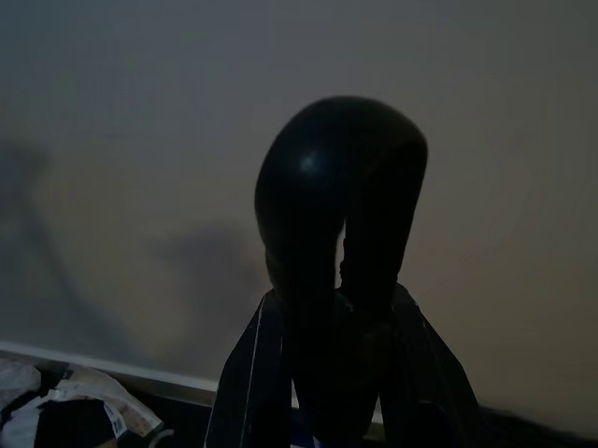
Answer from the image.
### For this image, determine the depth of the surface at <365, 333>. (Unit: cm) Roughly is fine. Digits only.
7

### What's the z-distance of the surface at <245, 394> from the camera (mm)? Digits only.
66

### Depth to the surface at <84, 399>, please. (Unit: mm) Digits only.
526

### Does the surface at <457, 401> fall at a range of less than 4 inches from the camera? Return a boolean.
True

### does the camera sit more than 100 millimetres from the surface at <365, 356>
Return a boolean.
False

